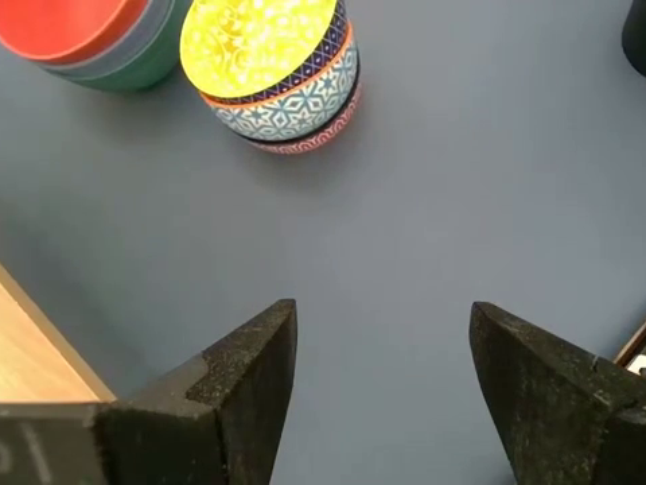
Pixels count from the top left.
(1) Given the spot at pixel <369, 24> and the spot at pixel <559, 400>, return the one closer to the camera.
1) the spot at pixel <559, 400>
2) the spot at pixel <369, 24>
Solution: 1
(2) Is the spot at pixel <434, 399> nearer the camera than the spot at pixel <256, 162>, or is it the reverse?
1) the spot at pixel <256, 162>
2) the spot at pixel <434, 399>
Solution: 2
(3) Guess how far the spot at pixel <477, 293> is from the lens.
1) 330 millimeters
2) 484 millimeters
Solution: 1
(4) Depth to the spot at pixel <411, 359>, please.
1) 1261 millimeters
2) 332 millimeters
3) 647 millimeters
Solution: 2
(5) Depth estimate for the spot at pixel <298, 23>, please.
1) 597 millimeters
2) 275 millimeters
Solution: 2
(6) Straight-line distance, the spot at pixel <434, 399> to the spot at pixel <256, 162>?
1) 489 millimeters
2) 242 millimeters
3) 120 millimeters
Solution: 2
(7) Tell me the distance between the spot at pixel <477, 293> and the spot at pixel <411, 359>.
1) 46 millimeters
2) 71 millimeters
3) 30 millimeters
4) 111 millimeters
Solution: 2
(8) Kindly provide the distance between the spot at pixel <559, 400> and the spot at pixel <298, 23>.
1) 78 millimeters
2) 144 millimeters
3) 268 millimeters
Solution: 3
